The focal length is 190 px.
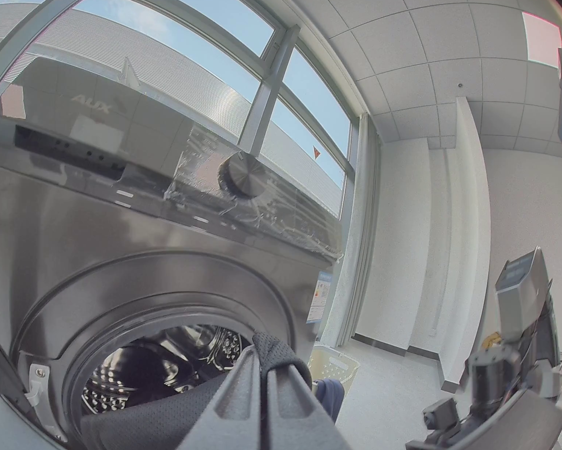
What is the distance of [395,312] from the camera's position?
1966 mm

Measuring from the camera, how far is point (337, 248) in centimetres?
40.6

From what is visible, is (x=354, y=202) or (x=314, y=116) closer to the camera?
(x=314, y=116)

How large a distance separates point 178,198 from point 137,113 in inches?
3.84

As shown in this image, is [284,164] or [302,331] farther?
[284,164]

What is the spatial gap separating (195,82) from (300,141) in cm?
96.7

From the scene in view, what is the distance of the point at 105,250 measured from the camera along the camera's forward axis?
0.127 meters

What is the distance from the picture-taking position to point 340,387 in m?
0.501

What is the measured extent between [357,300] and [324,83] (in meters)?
2.537

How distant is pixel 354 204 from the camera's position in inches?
81.81

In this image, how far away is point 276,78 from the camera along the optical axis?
1.215 metres

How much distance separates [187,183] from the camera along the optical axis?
0.175 m

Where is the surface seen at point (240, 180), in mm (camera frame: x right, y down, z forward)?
(-46, -52, 214)

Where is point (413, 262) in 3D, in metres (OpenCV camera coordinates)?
(1.612, 0.409, 2.036)

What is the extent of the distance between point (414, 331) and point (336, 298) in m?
1.222

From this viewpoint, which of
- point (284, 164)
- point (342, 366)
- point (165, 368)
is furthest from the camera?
point (284, 164)

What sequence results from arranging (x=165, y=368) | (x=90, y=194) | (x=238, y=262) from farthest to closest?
(x=165, y=368)
(x=238, y=262)
(x=90, y=194)

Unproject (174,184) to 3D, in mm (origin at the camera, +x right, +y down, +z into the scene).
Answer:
(-103, -42, 168)

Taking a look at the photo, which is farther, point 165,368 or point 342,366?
point 342,366

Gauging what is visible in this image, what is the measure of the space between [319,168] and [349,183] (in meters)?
0.608

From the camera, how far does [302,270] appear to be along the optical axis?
1.078 feet

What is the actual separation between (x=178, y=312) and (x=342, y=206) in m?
2.251

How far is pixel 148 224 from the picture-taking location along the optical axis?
15.6cm
